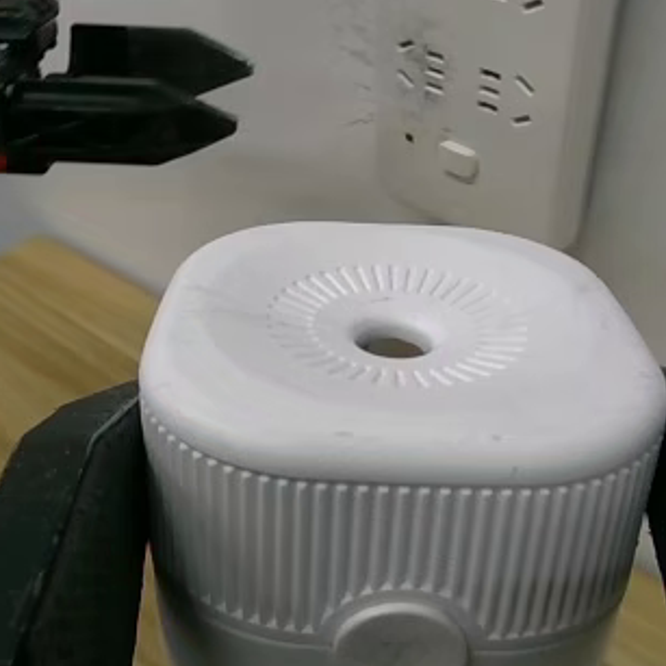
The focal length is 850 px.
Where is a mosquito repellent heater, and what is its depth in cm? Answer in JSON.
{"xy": [395, 467], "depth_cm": 7.4}
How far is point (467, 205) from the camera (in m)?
0.34
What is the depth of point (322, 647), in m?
0.08
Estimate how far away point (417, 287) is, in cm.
11.1
